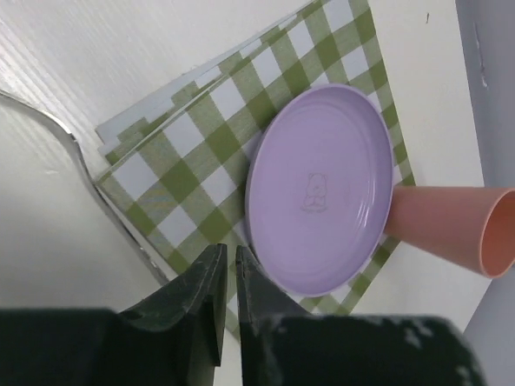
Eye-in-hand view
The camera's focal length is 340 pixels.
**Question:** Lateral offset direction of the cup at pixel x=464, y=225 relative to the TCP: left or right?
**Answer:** Right.

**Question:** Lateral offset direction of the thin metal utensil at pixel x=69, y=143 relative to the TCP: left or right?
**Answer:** Left.

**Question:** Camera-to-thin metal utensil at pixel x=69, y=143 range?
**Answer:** 0.211m.

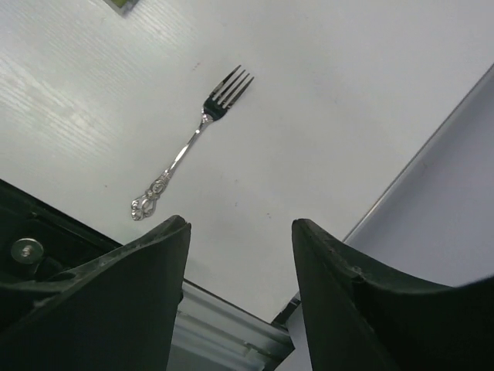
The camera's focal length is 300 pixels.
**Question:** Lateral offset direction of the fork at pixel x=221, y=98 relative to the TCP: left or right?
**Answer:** Left.

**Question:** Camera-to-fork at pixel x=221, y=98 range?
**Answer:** 0.328m.

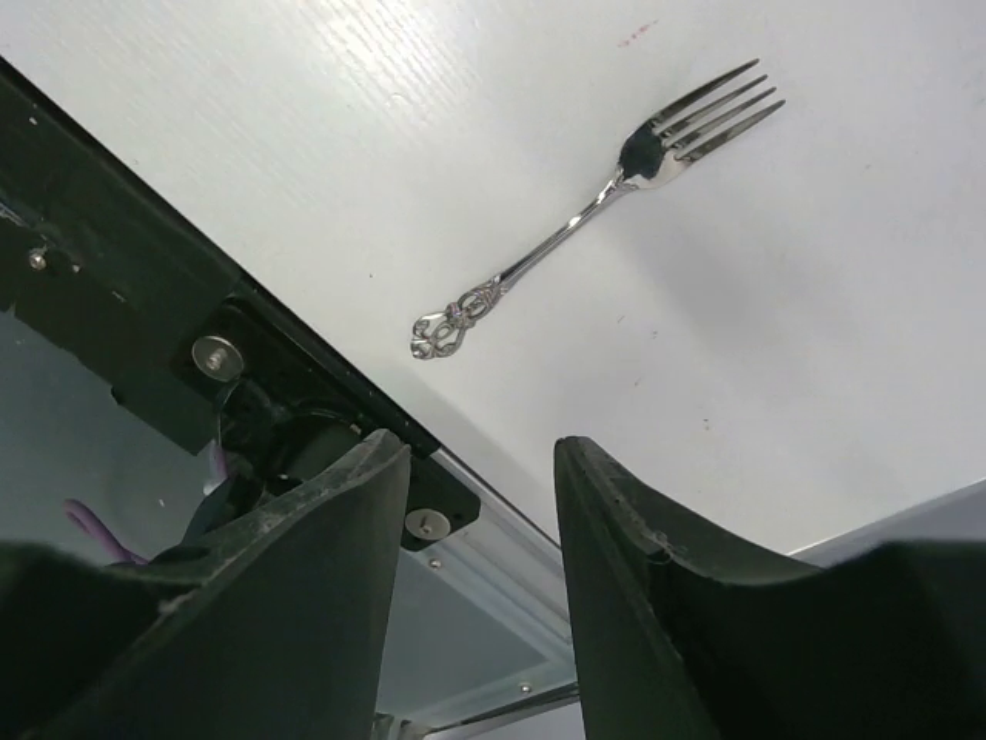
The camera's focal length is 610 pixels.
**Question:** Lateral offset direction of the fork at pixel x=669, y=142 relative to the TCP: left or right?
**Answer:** Right.

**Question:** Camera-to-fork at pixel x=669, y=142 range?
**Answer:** 0.250m.

